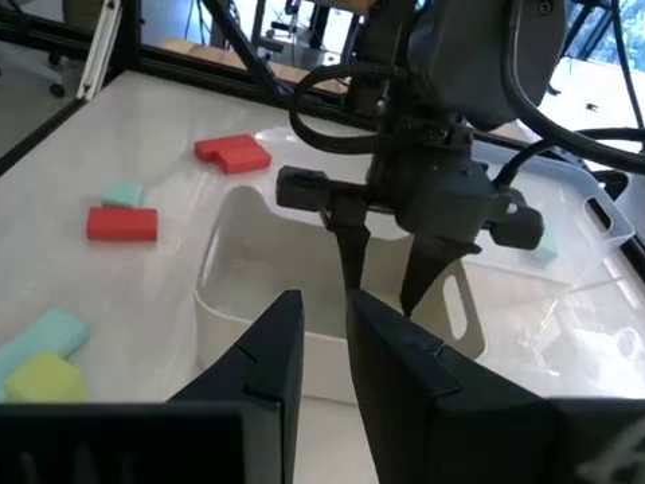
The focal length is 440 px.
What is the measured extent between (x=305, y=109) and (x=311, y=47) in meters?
2.36

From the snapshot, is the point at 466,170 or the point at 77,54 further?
the point at 77,54

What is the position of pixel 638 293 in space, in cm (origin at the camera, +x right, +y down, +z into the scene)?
(36.5, 6.0, 52.8)

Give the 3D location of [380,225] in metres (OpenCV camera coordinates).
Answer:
(0.065, -0.019, 0.503)

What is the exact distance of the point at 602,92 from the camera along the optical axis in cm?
394.2

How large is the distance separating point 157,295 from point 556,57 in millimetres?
309

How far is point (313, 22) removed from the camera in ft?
8.89

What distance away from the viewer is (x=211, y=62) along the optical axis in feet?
2.24

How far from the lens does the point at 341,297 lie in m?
0.40

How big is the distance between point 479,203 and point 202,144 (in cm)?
35.6

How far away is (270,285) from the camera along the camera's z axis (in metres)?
0.39

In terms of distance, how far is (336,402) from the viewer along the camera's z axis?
321mm

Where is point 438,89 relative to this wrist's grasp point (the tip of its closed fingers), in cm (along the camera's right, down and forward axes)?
(5.2, -9.0, 10.1)

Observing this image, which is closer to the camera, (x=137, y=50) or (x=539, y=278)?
(x=539, y=278)

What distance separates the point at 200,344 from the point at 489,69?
0.764ft

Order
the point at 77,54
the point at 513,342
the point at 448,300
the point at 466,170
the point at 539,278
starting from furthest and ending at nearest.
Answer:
1. the point at 77,54
2. the point at 539,278
3. the point at 513,342
4. the point at 448,300
5. the point at 466,170

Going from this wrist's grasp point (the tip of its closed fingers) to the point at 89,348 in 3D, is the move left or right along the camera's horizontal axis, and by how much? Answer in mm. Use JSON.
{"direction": "left", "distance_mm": 169}

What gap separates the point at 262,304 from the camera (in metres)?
0.37

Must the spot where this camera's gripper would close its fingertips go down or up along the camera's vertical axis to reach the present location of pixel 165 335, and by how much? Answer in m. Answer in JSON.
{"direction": "down", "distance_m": 0.053}

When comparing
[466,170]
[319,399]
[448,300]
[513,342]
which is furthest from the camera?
[513,342]

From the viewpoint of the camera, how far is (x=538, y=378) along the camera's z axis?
1.281 ft

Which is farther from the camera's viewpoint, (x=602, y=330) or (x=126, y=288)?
(x=602, y=330)

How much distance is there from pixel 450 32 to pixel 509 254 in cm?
37.1

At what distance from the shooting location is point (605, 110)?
3.70 m

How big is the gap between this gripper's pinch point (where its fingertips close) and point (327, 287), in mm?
294

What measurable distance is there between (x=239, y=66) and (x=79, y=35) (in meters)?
0.24

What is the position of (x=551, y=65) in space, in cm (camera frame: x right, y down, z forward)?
(10.3, -8.0, 20.3)
